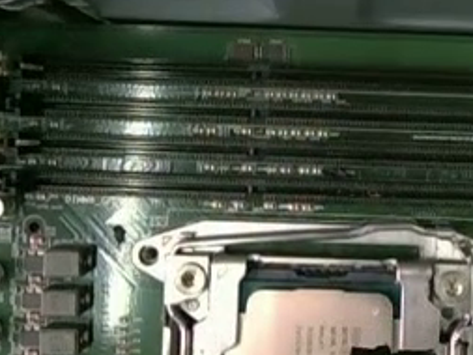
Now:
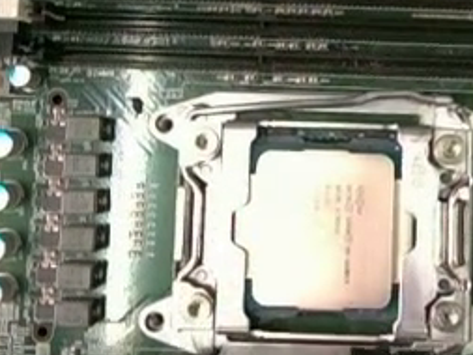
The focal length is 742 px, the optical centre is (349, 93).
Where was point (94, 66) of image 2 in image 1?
[73, 192]
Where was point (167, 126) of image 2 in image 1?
[151, 256]
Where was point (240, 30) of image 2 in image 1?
[228, 154]
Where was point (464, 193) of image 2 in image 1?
[467, 333]
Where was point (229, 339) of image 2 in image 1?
out of view
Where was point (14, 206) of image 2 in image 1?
out of view
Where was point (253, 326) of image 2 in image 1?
out of view
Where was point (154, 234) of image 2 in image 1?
out of view
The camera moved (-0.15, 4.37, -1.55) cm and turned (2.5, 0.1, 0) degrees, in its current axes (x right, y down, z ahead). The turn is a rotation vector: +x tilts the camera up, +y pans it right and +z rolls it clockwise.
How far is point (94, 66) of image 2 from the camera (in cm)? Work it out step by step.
Match in image 1: (73, 192)
Lens distortion: small
Corrected for the turn = (73, 192) rotated by (-2.5, -0.1, 0) degrees = (70, 225)
Shift in y = 225 − 66 = 159 px
Pixels from centre = 225 − 93 = 132 px
Depth = (focal length × move down − pixels from centre × move ahead) ÷ shift = (742 × 4.37 − 132 × (-1.55)) ÷ 159 = (3242.54 − (-204.6)) ÷ 159 = 3447.14 ÷ 159 = 21.7 cm
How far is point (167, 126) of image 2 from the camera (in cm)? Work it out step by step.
Match in image 1: (151, 256)
Lens distortion: small
Corrected for the turn = (151, 256) rotated by (-2.5, -0.1, 0) degrees = (147, 290)
Shift in y = 290 − 126 = 164 px
Pixels from centre = 290 − 93 = 197 px
Depth = (focal length × move down − pixels from centre × move ahead) ÷ shift = (742 × 4.37 − 197 × (-1.55)) ÷ 164 = (3242.54 − (-305.35)) ÷ 164 = 3547.89 ÷ 164 = 21.6 cm
